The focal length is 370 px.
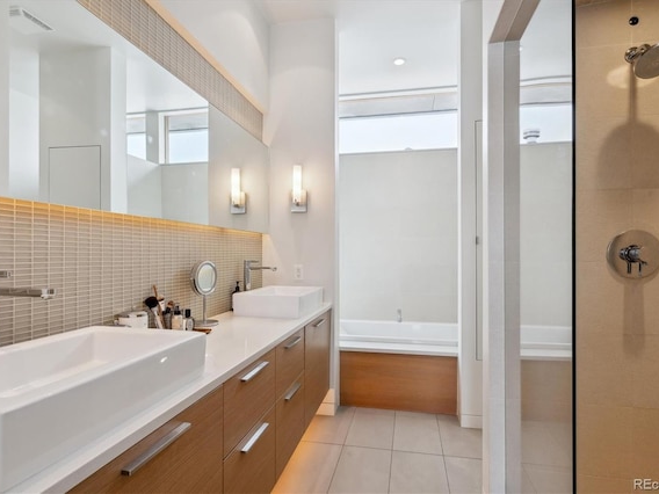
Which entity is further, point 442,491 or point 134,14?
point 442,491

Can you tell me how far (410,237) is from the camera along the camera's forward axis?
3731mm

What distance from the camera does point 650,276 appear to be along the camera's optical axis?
140 centimetres

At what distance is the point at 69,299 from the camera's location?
49.5 inches

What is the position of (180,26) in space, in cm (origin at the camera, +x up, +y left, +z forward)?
(104, 70, 176)

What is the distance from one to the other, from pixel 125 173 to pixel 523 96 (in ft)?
5.43

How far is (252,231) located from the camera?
249cm

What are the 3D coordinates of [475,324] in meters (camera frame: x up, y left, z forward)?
(-0.54, -1.01, 2.54)

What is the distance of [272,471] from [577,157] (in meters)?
1.73

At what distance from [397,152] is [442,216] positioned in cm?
79

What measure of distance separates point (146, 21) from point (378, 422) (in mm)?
2623

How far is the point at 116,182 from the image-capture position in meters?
1.37

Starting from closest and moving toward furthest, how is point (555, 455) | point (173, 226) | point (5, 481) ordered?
1. point (5, 481)
2. point (555, 455)
3. point (173, 226)

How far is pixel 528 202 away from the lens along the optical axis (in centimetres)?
157

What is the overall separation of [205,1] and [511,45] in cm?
154

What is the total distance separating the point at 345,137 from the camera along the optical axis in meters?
3.90

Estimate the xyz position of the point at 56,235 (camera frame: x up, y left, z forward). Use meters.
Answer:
(0.04, 0.88, 1.21)

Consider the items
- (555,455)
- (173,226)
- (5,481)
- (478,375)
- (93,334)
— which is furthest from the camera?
(478,375)

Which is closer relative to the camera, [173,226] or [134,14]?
[134,14]

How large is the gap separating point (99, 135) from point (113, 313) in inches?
26.0

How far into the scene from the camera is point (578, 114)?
1.39 metres

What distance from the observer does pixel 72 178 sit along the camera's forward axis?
3.92 ft

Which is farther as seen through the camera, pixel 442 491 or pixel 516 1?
pixel 442 491
